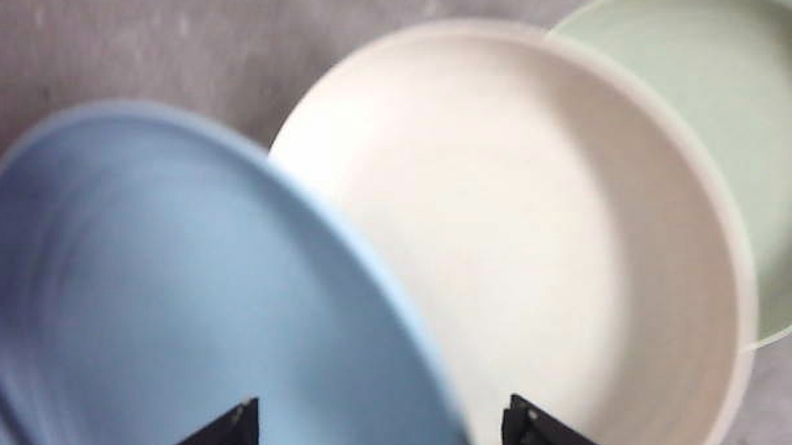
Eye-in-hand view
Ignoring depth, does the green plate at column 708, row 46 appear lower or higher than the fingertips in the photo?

Higher.

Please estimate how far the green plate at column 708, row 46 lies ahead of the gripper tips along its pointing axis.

230 millimetres.

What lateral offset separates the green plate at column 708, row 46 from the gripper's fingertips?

Right 174 millimetres.

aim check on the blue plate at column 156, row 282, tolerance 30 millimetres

Nope.

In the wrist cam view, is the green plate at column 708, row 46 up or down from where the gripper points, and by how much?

Up 85 millimetres.

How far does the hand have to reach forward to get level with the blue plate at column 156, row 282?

71 millimetres.

